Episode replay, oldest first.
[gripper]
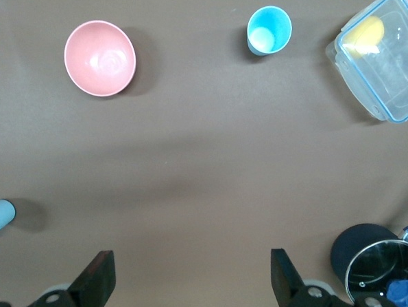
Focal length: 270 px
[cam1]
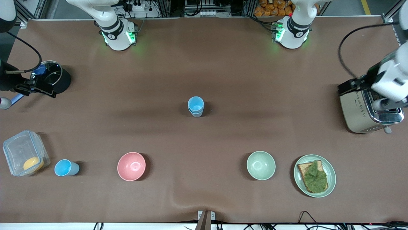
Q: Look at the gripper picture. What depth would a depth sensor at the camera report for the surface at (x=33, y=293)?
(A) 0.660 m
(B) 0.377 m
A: A
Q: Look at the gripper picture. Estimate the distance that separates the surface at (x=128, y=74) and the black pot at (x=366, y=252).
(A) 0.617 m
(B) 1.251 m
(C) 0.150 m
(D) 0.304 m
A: A
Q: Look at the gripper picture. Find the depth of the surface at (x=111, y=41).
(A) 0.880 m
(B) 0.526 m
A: B
